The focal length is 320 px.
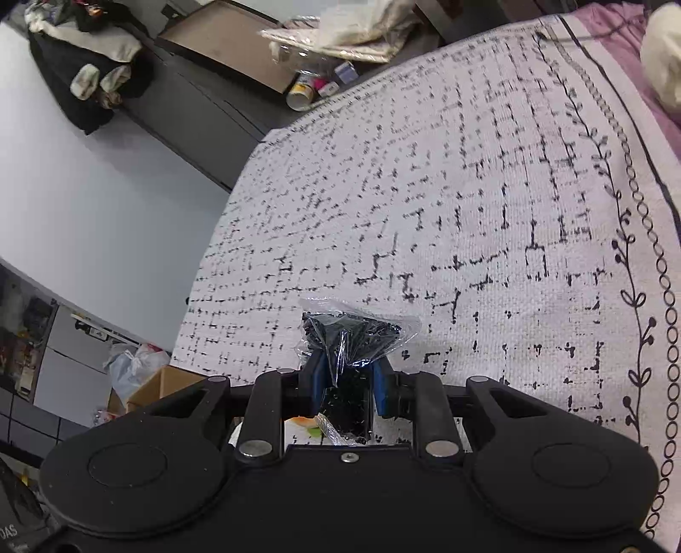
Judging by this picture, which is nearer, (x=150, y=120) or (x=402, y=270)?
(x=402, y=270)

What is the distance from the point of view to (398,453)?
0.187 feet

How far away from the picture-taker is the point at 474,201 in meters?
0.240

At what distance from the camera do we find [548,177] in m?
0.202

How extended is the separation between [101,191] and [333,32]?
4.031 ft

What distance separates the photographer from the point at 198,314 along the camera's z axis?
0.485 meters

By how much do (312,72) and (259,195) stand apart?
0.452 metres

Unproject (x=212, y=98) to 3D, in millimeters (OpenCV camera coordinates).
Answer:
(-586, -779, 1108)

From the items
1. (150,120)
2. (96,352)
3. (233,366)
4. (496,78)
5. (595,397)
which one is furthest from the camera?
(96,352)

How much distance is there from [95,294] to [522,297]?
1499mm

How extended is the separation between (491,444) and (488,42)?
480 millimetres

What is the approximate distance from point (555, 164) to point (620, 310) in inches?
5.04

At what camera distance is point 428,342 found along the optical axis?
0.215 metres

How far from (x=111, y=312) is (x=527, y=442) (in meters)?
1.525

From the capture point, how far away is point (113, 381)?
4.154ft

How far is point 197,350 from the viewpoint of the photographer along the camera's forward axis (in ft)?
1.463

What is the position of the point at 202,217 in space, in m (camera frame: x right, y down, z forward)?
(-0.786, -0.340, 1.547)

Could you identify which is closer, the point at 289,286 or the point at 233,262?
the point at 289,286

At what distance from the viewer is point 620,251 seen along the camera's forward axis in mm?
146

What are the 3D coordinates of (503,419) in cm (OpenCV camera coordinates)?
(3.6, 3.3, 6.3)

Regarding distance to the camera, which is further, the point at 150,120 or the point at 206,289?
the point at 150,120

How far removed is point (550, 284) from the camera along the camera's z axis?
169 millimetres

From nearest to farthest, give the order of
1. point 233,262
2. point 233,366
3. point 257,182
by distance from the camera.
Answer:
point 233,366 < point 233,262 < point 257,182
